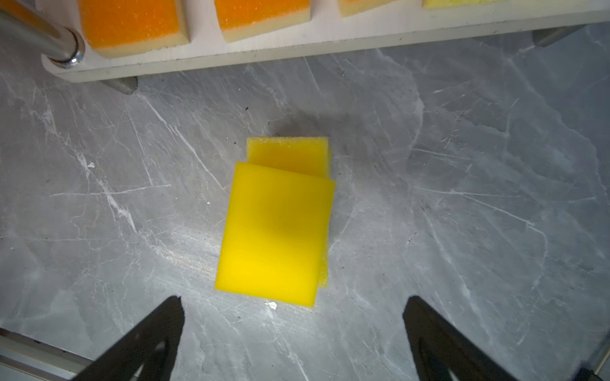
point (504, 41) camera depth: 0.25 m
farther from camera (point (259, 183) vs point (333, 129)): point (333, 129)
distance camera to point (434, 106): 0.25 m
